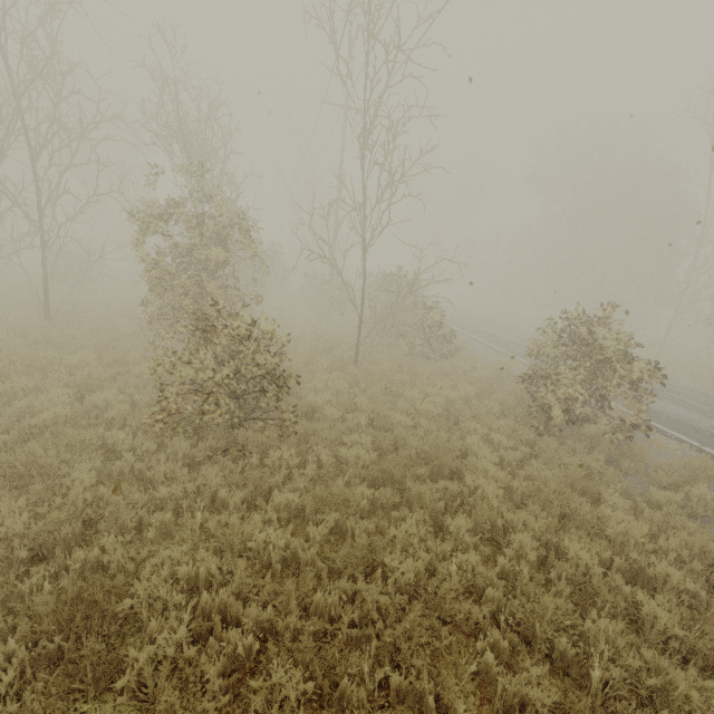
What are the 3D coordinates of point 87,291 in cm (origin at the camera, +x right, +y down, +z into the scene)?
(-1238, -300, 1641)

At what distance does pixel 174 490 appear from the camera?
5.17 metres

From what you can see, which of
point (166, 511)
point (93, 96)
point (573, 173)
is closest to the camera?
point (166, 511)

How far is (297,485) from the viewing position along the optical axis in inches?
231

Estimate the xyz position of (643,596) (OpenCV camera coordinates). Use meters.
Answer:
(3.51, 2.94, 4.38)

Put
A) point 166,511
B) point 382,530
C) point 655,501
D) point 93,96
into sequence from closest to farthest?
point 166,511, point 382,530, point 655,501, point 93,96

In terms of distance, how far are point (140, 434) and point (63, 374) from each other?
3.78m

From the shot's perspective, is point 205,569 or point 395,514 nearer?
point 205,569

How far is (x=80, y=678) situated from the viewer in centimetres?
319

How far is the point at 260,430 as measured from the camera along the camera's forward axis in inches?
264

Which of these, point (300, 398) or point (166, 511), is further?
point (300, 398)

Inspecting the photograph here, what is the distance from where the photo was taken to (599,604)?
4.11 metres

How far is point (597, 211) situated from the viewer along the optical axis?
28.3 m

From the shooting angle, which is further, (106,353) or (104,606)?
(106,353)

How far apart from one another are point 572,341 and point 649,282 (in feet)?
81.3

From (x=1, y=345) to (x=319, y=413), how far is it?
27.5 ft

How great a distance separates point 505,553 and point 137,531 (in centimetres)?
504

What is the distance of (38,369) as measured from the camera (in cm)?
823

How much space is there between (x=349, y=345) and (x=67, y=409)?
9.17m

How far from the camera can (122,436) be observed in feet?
20.3

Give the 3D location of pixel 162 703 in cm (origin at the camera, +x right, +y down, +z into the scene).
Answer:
(-143, 255, 263)

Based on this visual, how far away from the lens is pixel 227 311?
9141 mm
